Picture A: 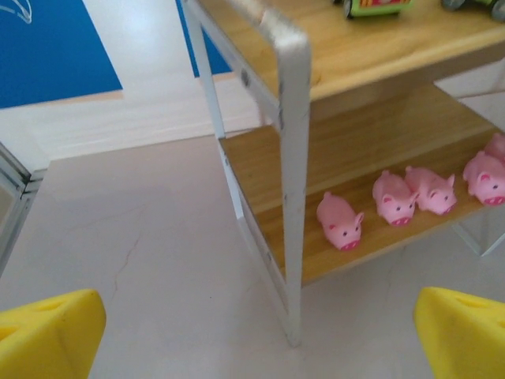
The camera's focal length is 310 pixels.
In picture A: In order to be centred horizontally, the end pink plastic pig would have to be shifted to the left.
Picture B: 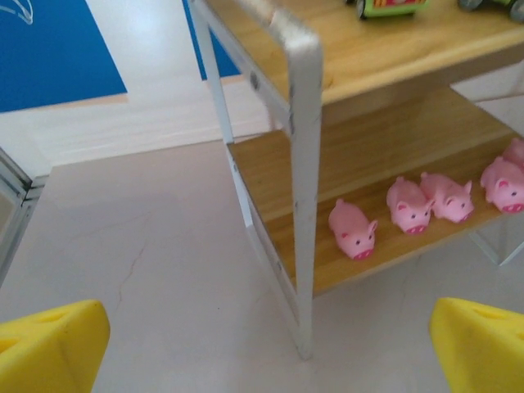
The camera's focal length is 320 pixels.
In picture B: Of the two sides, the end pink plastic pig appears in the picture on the right.
